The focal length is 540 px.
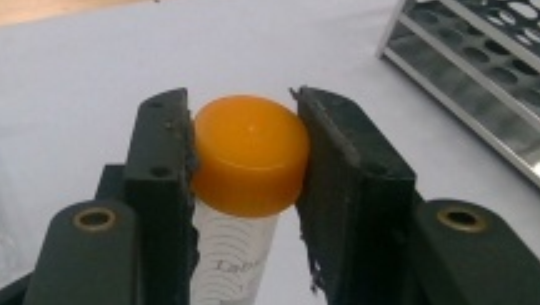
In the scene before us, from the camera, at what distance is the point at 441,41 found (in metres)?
0.39

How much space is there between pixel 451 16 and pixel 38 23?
0.30 metres

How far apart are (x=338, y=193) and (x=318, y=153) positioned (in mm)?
12

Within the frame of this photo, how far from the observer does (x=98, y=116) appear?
12.50 inches

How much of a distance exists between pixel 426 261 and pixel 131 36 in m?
0.34

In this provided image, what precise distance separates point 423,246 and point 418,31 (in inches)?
13.80

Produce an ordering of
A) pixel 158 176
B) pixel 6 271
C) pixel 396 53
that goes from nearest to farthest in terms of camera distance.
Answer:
pixel 158 176
pixel 6 271
pixel 396 53

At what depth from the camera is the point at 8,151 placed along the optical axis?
0.927 feet

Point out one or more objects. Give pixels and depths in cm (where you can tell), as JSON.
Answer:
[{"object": "orange cap", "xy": [253, 156], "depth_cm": 9.3}, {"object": "tube", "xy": [226, 303]}]

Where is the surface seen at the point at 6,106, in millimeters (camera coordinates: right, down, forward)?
(-158, -27, 305)

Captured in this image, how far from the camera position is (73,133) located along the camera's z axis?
303mm

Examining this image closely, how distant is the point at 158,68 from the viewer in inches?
14.25

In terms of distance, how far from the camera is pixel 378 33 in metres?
0.46

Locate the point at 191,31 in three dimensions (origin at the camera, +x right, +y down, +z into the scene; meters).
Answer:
(-0.060, -0.091, 0.401)

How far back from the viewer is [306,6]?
46.4 centimetres

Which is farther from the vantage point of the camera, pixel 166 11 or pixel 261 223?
pixel 166 11

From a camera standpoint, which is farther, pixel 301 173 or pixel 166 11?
pixel 166 11

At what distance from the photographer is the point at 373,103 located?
0.39m
